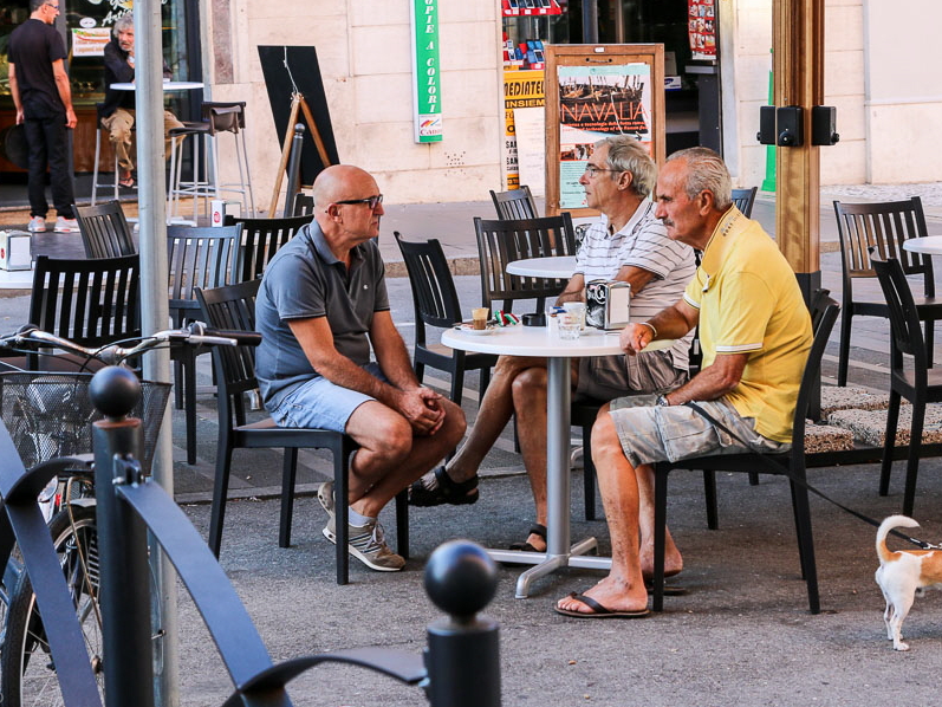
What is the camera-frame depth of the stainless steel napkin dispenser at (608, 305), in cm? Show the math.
Edges: (608, 280), (608, 331)
Real span across the line of sight: about 16.6 cm
Apparent span = 331 - 280 = 51 px
Focal length: about 3190 px
Depth = focal length * real span / apparent span = 3190 * 16.6 / 51 = 1038.3 cm
